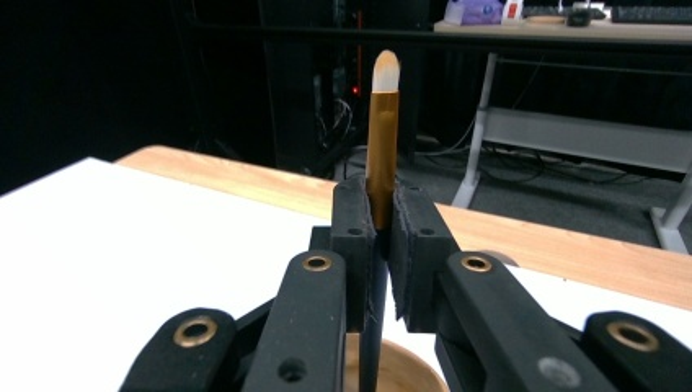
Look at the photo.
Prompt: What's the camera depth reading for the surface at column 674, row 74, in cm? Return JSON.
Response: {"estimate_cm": 118.0}

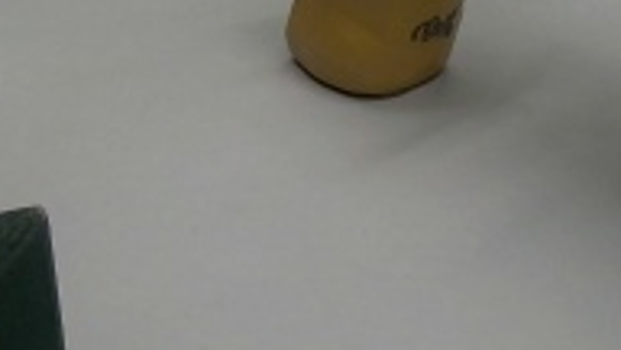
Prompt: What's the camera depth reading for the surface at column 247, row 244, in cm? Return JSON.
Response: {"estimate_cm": 23.7}

